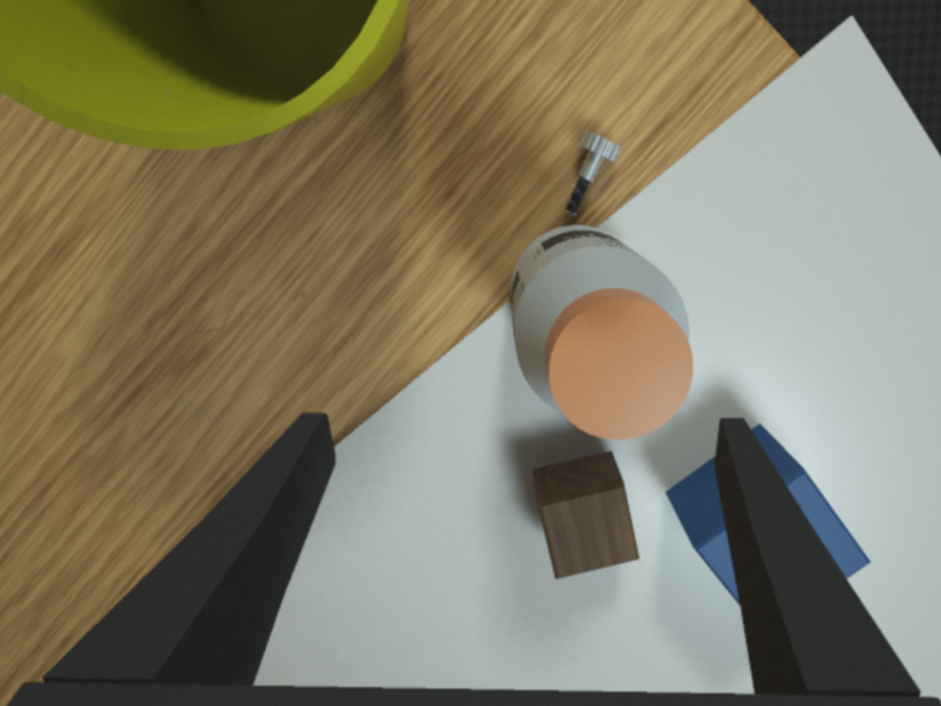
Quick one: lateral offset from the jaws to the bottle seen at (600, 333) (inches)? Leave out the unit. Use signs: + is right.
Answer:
+0.5
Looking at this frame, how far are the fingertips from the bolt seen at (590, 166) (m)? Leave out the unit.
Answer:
0.124
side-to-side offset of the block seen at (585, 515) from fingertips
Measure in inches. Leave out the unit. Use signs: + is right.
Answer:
+0.4
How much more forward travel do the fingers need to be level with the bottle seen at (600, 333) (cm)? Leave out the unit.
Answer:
3.4
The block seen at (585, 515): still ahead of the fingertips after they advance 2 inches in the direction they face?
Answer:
yes
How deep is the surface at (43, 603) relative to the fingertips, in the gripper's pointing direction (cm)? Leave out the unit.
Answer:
7.1
